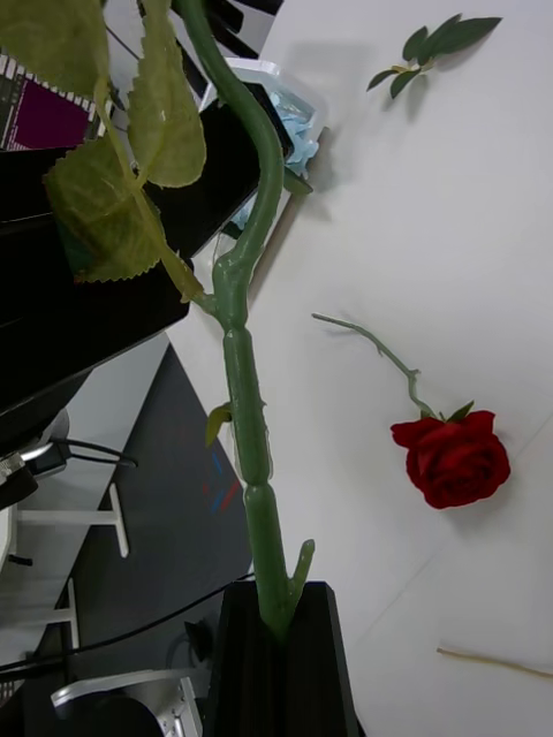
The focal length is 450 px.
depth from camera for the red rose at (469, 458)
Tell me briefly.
Looking through the camera, the red rose at (469, 458) is about 36.2 centimeters away.
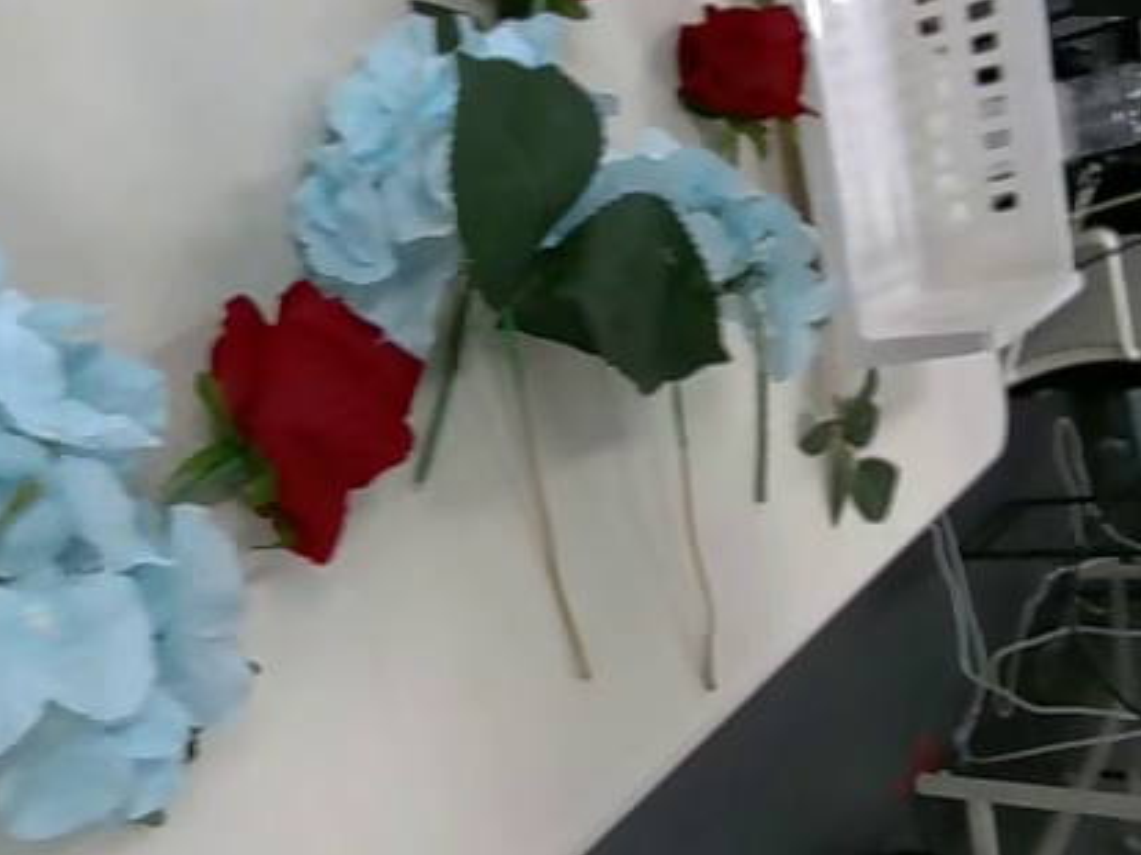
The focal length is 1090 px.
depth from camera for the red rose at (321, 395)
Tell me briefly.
Looking through the camera, the red rose at (321, 395) is about 35.7 centimeters away.
